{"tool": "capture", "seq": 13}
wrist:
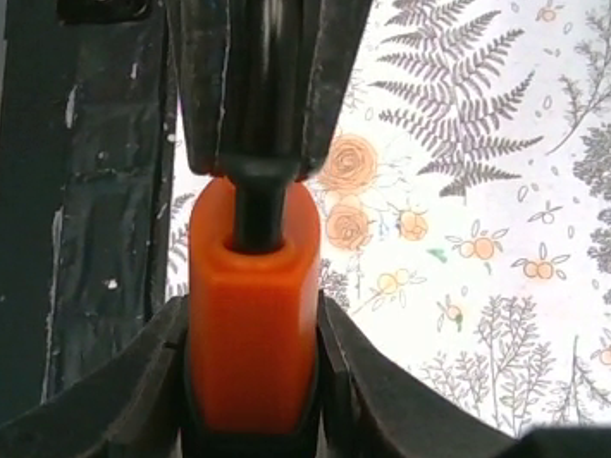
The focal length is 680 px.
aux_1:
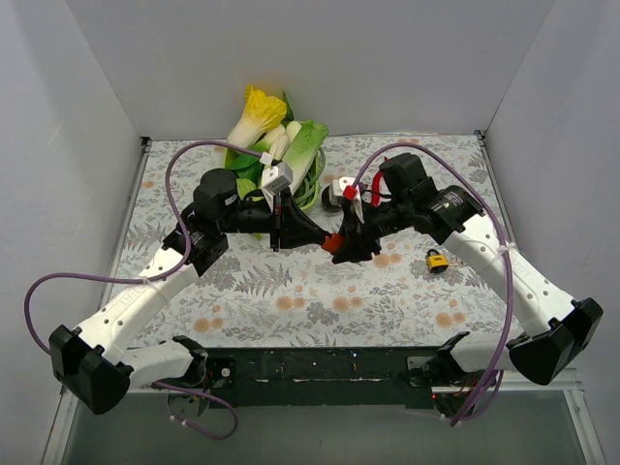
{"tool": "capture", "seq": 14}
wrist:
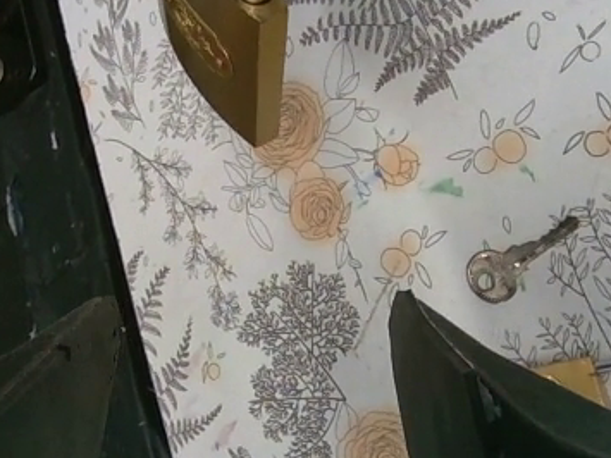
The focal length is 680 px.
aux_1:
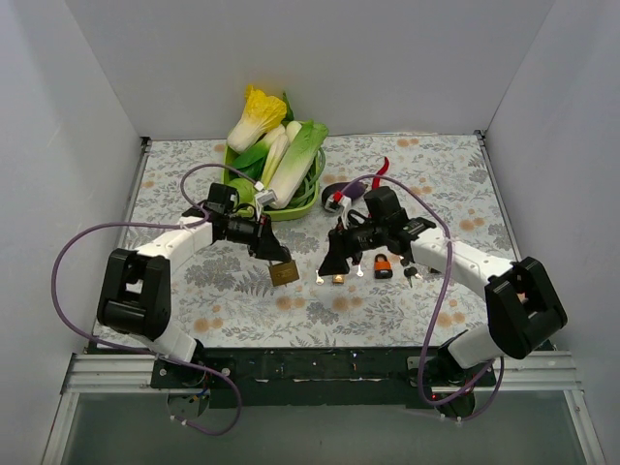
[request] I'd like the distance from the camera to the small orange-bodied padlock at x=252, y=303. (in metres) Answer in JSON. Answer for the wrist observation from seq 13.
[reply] {"answer_m": 0.091}
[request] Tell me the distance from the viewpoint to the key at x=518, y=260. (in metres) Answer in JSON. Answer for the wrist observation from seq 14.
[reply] {"answer_m": 0.245}
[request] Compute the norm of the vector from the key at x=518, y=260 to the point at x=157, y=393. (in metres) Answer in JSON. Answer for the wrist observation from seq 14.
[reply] {"answer_m": 0.182}
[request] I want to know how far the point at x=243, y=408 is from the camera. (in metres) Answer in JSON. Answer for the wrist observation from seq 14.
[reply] {"answer_m": 0.301}
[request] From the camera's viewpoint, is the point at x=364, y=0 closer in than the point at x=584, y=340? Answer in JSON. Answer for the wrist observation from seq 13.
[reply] {"answer": true}
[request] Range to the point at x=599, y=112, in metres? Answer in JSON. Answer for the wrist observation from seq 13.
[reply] {"answer_m": 0.420}
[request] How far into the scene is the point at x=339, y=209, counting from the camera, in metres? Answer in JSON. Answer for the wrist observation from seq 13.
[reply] {"answer_m": 0.427}
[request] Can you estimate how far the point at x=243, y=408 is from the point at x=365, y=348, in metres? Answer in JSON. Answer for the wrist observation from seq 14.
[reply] {"answer_m": 0.067}
